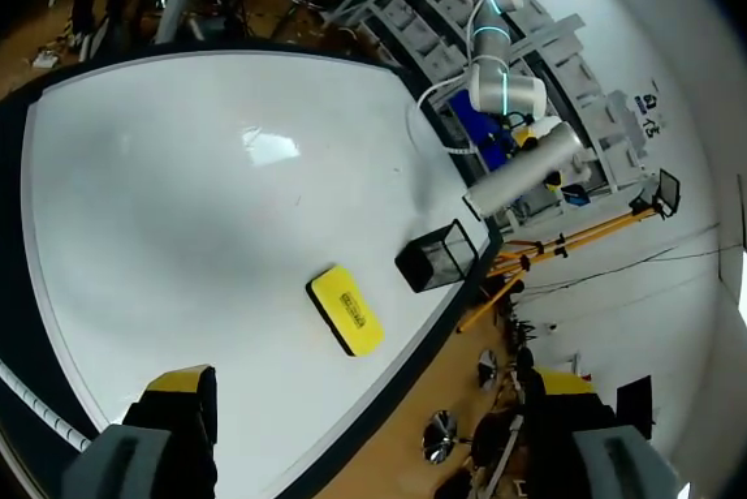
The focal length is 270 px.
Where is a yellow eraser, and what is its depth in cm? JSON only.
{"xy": [333, 292], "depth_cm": 31.2}
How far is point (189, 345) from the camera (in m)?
0.21
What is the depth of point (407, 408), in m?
1.36
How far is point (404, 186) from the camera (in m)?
0.52
